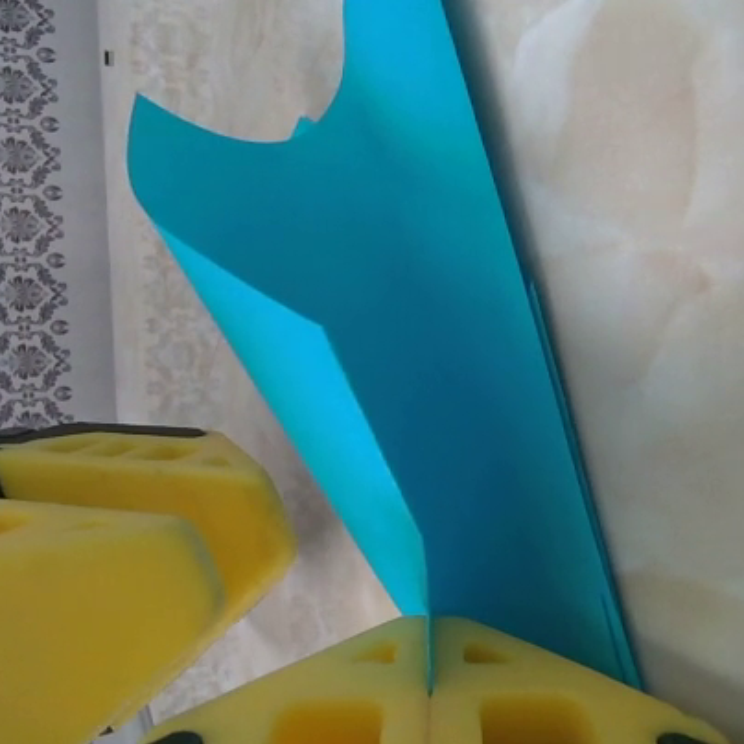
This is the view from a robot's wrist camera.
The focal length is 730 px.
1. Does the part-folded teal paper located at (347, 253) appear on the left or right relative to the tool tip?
Left.
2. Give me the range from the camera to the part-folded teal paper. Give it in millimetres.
Around 96 mm.
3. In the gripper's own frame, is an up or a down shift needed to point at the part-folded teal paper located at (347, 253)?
Up.
